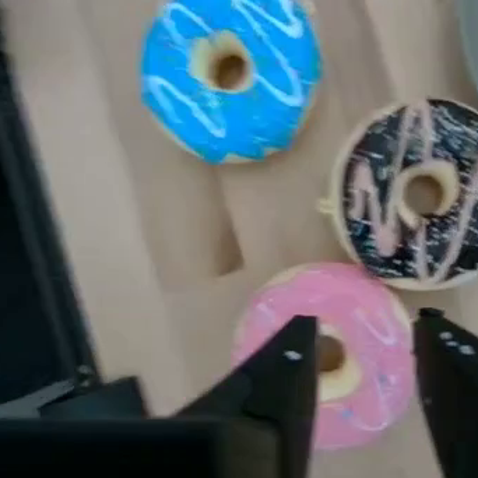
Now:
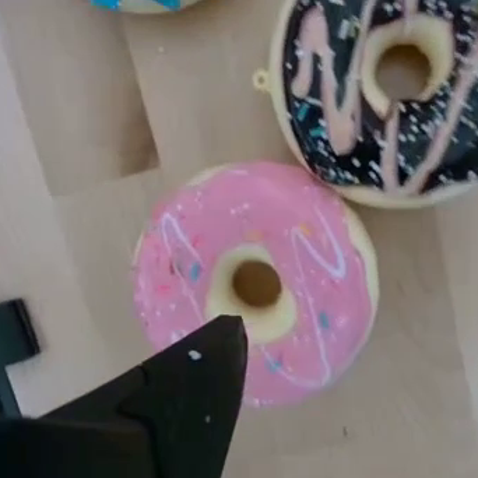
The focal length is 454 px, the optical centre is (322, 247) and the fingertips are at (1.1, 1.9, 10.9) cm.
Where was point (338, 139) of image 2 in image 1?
[384, 246]
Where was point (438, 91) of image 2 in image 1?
[450, 209]
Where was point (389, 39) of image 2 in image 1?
[413, 174]
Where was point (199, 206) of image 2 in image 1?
[285, 298]
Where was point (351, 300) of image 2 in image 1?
[400, 361]
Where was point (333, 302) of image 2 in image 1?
[387, 364]
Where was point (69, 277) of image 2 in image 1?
[174, 357]
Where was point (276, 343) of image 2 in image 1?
[345, 398]
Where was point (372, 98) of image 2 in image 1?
[405, 217]
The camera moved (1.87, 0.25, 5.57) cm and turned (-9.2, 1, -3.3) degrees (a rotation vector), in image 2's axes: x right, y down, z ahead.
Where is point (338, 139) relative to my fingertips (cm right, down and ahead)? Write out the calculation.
Match in image 1: (384, 246)
Lens distortion: small
Without the rotation = (384, 246) rotated by (9.2, -1, 3.3) degrees = (379, 176)
Shift in x = 379 − 338 = 41 px
Pixels from centre = 379 − 322 = 57 px
Depth = (focal length × move right − pixels from centre × move ahead) ÷ shift = (454 × 1.87 − 57 × 5.57) ÷ 41 = (848.98 − 317.49) ÷ 41 = 531.49 ÷ 41 = 13.0 cm
Right of the camera = (x − centre x) × depth ÷ focal length = (338 − 322) × 13.0 ÷ 454 = 0.5 cm
Down from the camera = (y − centre y) × depth ÷ focal length = (139 − 247) × 13.0 ÷ 454 = -3.1 cm
Offset = (right, down, depth) − fingertips = (0.5, -3.1, 13.0) − (1.1, 1.9, 10.9) = (-0.6, -5.0, 2.1) cm
Between the fingers? no
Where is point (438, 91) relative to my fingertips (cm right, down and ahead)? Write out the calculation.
Match in image 1: (450, 209)
Lens distortion: small
Without the rotation = (450, 209) rotated by (9.2, -1, 3.3) degrees = (449, 142)
Shift in y = 142 − 91 = 51 px
Pixels from centre = 142 − 247 = -105 px
Depth = (focal length × move down − pixels from centre × move ahead) ÷ shift = (454 × 0.25 − (-105) × 5.57) ÷ 51 = (113.5 − (-584.85)) ÷ 51 = 698.35 ÷ 51 = 13.7 cm
Right of the camera = (x − centre x) × depth ÷ focal length = (438 − 322) × 13.7 ÷ 454 = 3.5 cm
Down from the camera = (y − centre y) × depth ÷ focal length = (91 − 247) × 13.7 ÷ 454 = -4.7 cm
Offset = (right, down, depth) − fingertips = (3.5, -4.7, 13.7) − (1.1, 1.9, 10.9) = (2.4, -6.6, 2.8) cm
Between the fingers? no
